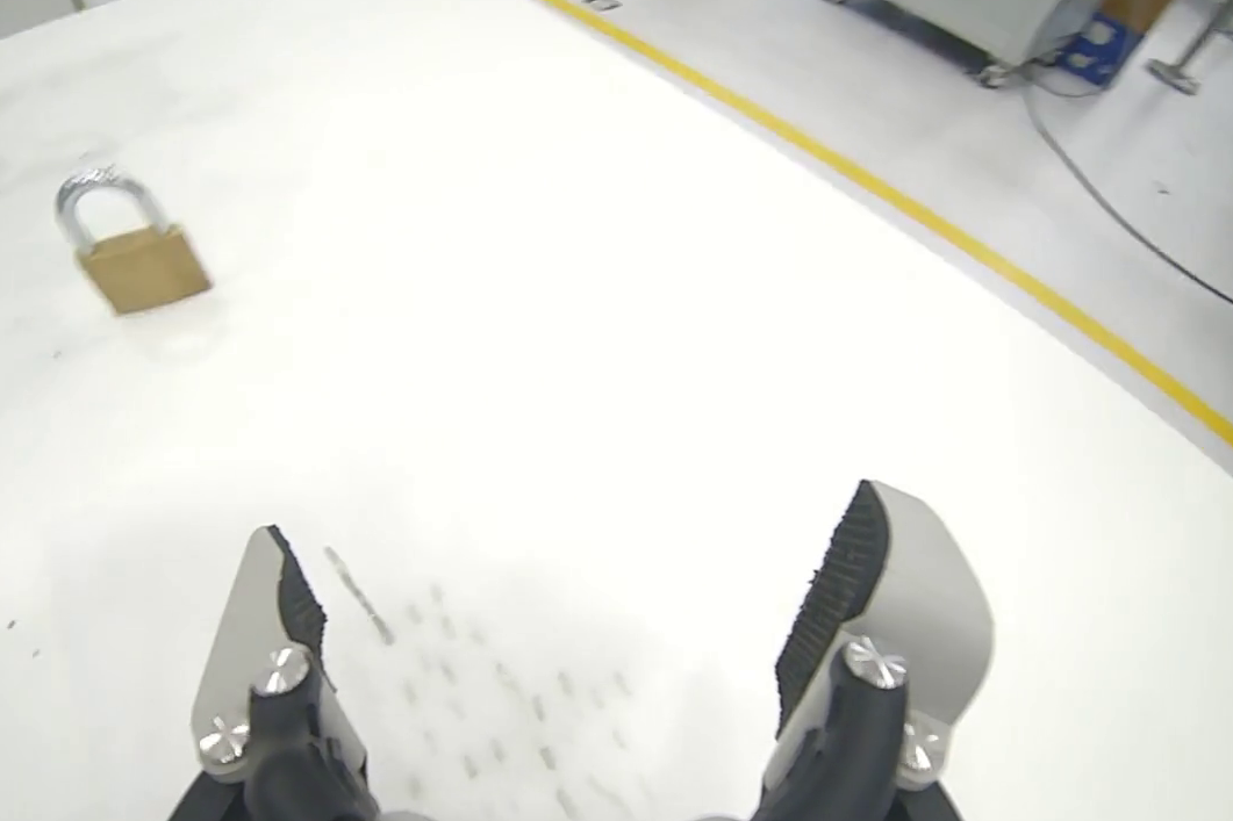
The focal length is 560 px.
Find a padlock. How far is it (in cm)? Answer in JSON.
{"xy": [141, 266], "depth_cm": 23.8}
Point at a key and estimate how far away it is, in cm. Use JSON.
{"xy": [358, 596], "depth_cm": 19.1}
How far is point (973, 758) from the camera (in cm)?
17.9
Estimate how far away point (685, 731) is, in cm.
17.6
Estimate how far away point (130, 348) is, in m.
0.241
